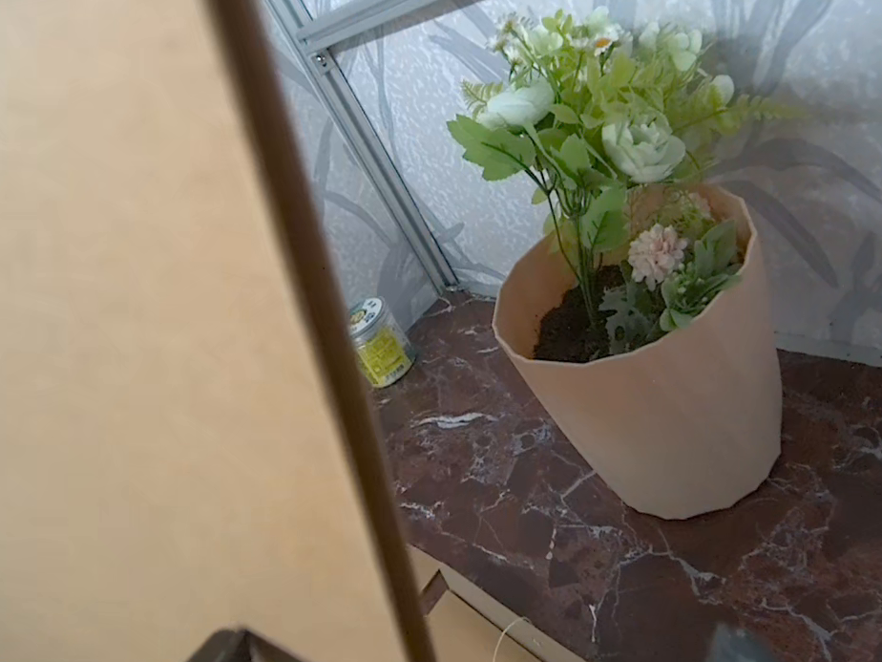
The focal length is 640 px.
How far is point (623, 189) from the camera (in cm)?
43.9
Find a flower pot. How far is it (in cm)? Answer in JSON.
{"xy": [670, 414], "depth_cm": 42.3}
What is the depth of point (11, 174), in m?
0.06
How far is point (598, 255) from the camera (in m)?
0.50
